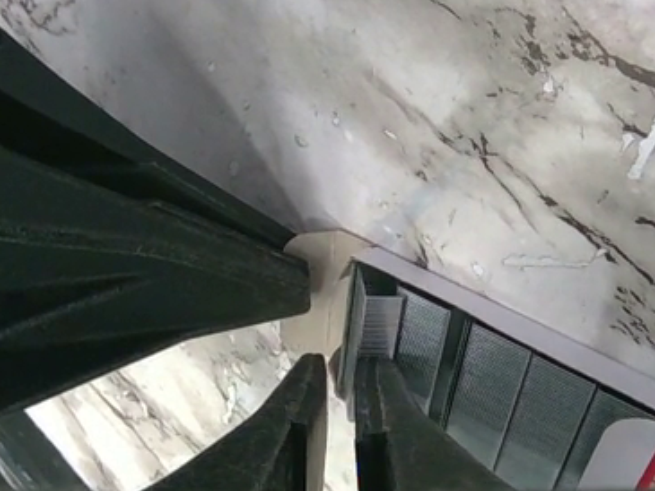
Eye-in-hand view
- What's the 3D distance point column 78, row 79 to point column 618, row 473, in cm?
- Approximately 16.3 cm.
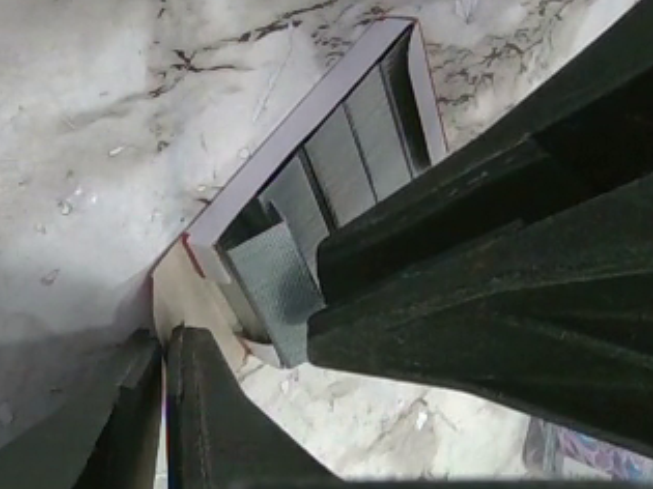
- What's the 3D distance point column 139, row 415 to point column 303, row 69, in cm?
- Approximately 7.5 cm.
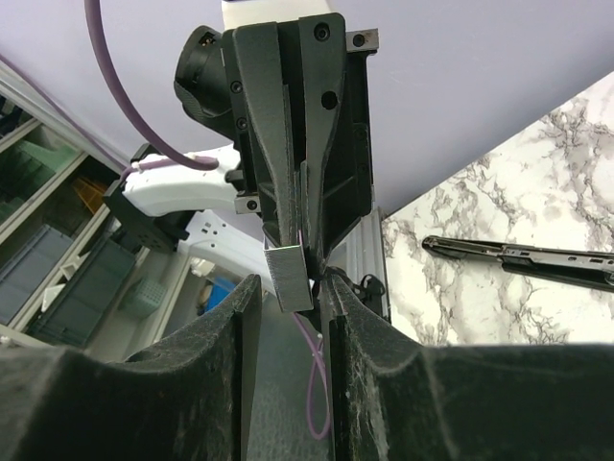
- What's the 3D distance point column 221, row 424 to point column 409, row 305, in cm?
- Approximately 55.1 cm.
